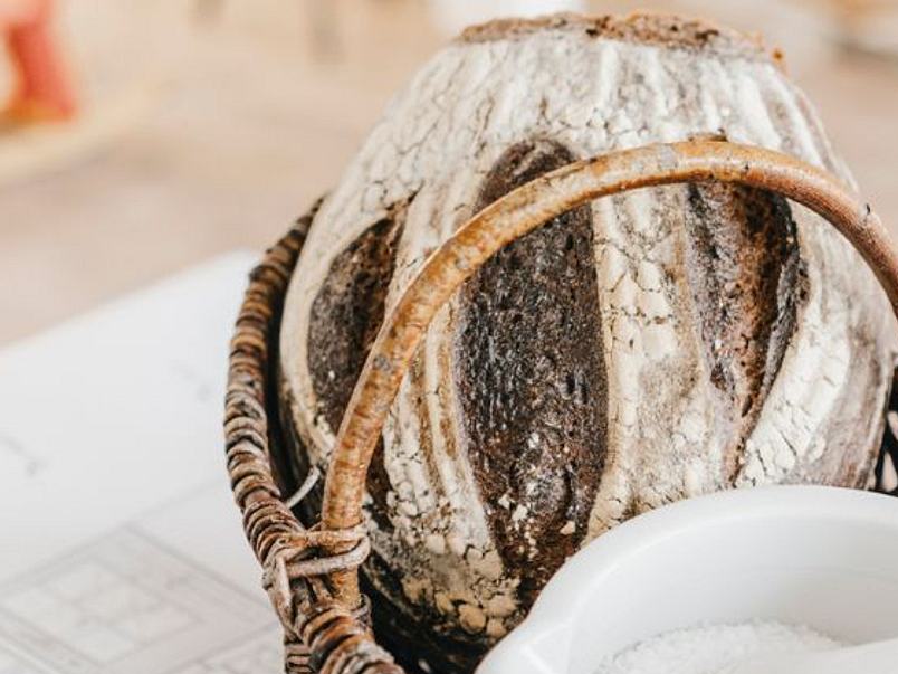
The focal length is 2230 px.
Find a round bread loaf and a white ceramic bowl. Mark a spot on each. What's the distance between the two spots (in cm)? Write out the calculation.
Round bread loaf: at (581, 315), depth ≈ 60.4 cm
White ceramic bowl: at (745, 582), depth ≈ 59.7 cm
Difference in the image plane ≈ 8.5 cm
Depth difference = 60.4 − 59.7 = 0.7 cm
Total distance = √(difference in the image plane² + depth difference²) = √(8.5² + 0.7²) = 8.5 cm
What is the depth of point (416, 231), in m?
0.617
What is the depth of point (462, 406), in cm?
60.0
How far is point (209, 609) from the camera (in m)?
0.728
